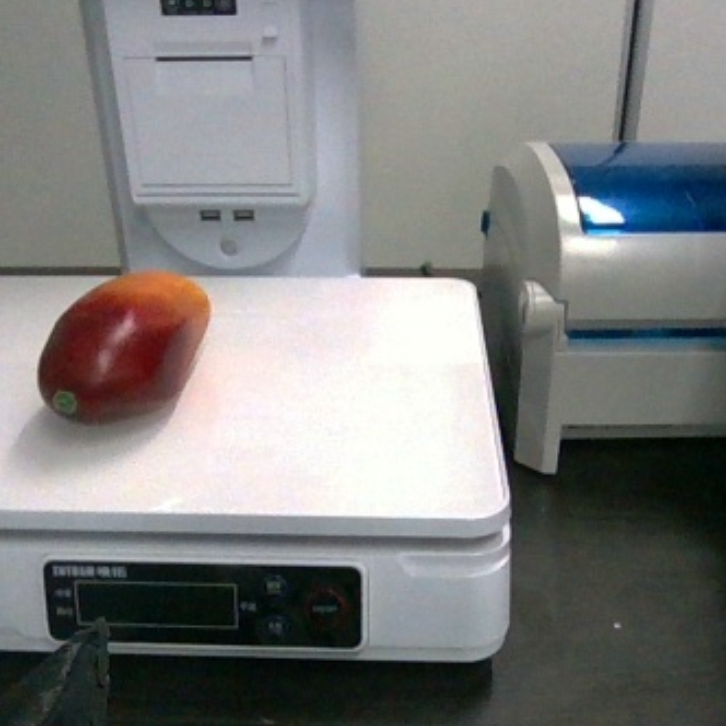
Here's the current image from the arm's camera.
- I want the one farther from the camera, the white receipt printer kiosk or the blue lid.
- The white receipt printer kiosk, I'd say.
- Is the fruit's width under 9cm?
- Yes.
